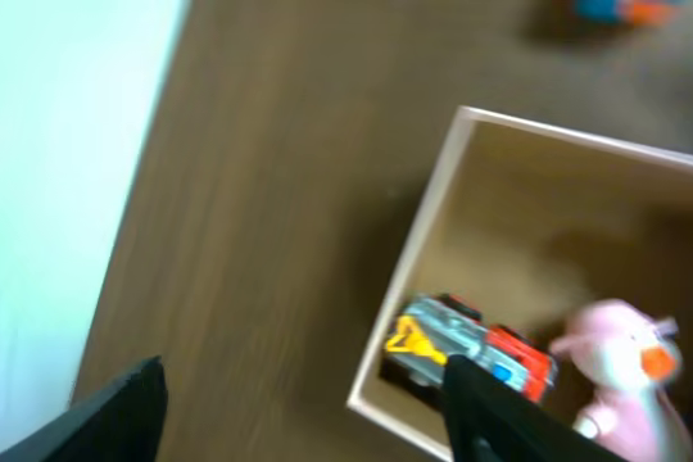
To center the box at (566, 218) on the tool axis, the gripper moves 188 millimeters right and 50 millimeters down.
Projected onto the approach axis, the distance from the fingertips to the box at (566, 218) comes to 202 millimeters.
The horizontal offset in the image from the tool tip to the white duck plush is 183 millimeters right.
